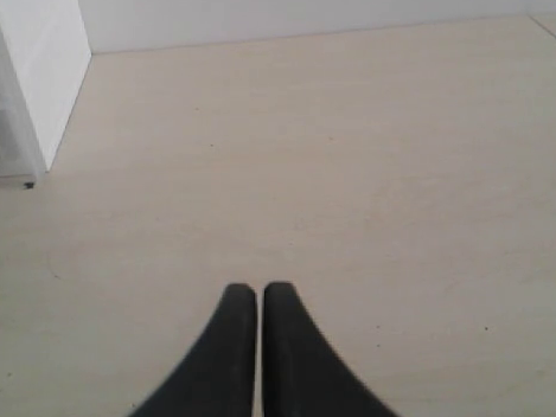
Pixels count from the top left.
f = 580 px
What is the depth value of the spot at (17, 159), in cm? Roughly 45.8 centimeters from the viewpoint.
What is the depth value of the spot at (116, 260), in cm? Roughly 38.8 centimeters from the viewpoint.
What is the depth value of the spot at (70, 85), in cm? Roughly 55.6 centimeters from the viewpoint.
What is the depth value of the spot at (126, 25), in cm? Roughly 63.6 centimeters from the viewpoint.
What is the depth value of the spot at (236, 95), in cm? Roughly 56.1 centimeters from the viewpoint.
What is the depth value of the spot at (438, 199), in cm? Roughly 42.2 centimeters from the viewpoint.
